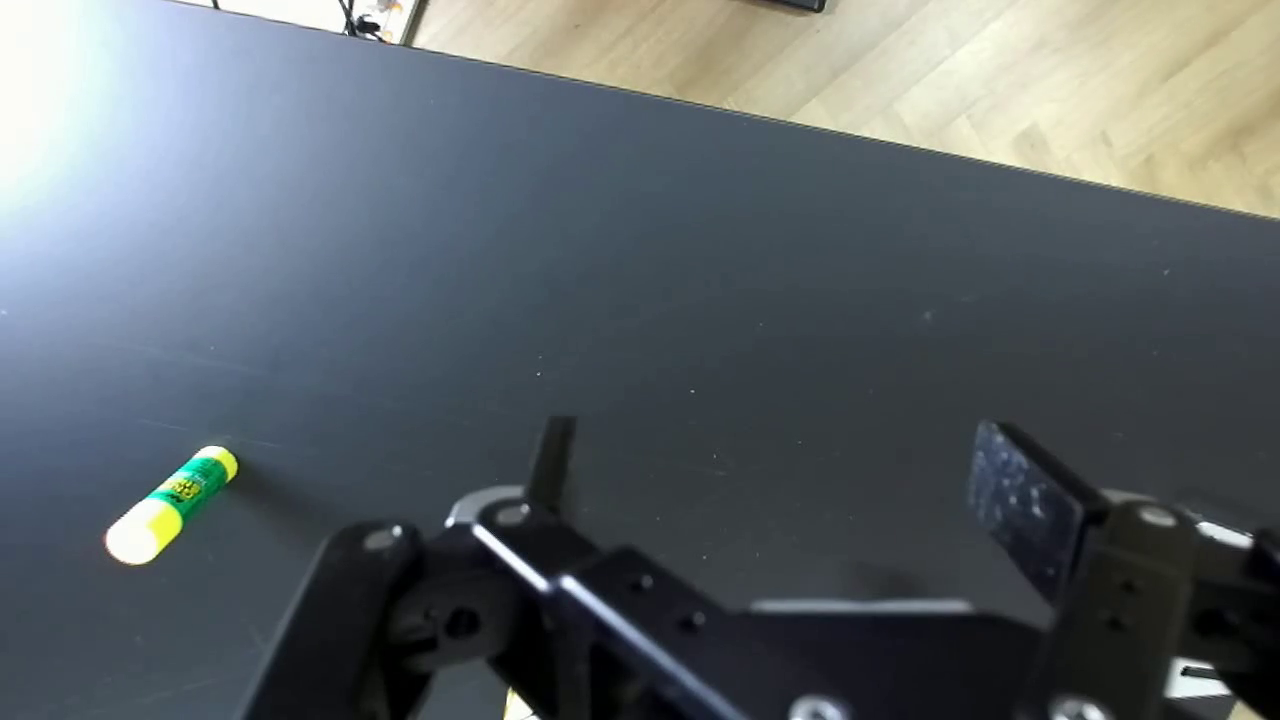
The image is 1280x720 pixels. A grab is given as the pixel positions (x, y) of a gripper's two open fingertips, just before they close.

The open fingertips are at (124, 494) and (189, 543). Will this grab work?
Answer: Yes

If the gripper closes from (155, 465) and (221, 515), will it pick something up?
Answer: No

